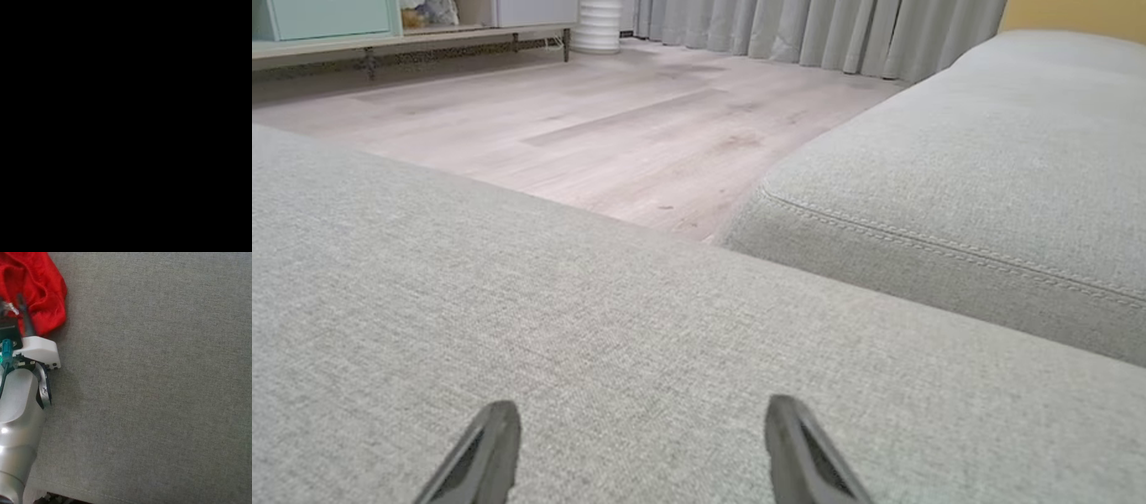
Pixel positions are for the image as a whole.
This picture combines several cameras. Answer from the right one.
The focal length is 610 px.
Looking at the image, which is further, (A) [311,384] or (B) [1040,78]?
(B) [1040,78]

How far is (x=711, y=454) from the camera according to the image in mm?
129

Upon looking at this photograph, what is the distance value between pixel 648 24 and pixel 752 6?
641 mm

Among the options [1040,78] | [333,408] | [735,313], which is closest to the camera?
[333,408]

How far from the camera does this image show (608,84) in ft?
8.510

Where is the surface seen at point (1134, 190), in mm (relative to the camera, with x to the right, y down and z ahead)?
(313, -41, 484)

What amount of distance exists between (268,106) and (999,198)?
208.8cm

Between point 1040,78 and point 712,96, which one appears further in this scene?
point 712,96

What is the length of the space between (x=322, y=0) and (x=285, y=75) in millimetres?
461

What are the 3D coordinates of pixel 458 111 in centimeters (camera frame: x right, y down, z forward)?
(-76.7, -44.4, 199.4)

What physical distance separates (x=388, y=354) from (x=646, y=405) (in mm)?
69

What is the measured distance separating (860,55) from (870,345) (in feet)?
11.542

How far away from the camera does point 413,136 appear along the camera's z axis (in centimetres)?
168.9

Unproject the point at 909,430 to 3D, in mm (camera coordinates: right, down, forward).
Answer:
(52, 44, 151)

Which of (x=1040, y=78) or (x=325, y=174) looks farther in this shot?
(x=1040, y=78)

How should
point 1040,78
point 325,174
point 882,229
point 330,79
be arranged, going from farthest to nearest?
point 330,79 > point 1040,78 > point 882,229 > point 325,174

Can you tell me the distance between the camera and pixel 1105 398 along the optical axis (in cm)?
18.4

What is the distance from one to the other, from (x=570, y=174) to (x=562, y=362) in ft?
4.662

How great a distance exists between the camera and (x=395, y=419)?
12.6 centimetres

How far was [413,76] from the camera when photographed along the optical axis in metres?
2.381

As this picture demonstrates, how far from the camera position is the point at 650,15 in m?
3.911

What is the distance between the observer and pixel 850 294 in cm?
23.2

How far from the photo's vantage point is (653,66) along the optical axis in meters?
3.090
